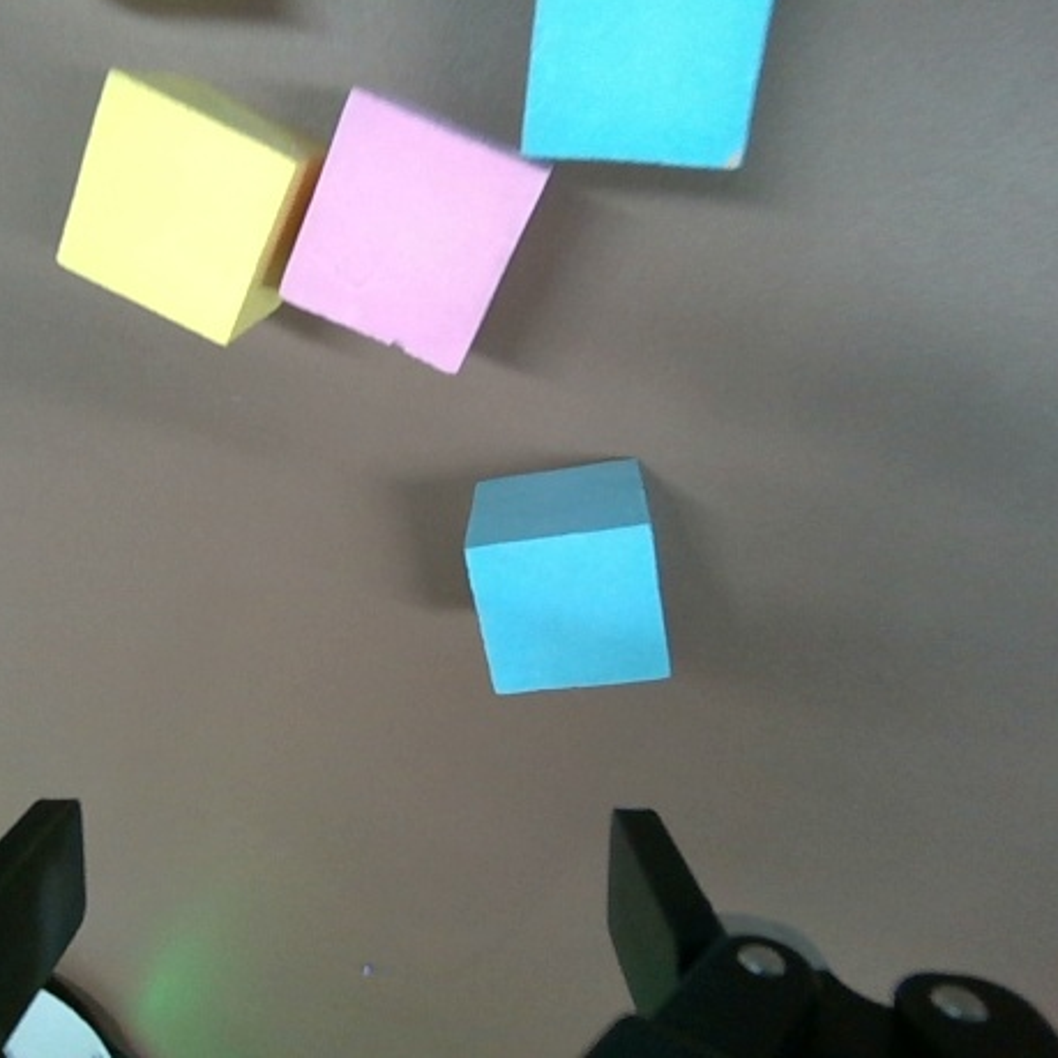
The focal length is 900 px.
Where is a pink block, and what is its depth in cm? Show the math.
Pixel: (413, 227)
Endpoints: (363, 336), (452, 128)
Apparent span = √((452 − 363)² + (336 − 128)²) = 226 px
Real span ≈ 6.4 cm
Distance from the camera = focal length × real span ÷ apparent span = 900 × 6.4 ÷ 226 = 25.5 cm
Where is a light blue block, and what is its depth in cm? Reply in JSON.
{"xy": [570, 577], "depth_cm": 29.6}
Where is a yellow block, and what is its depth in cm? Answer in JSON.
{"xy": [183, 203], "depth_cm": 26.2}
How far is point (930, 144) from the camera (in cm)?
28.1
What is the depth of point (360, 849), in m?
0.44
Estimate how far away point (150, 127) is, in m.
0.26
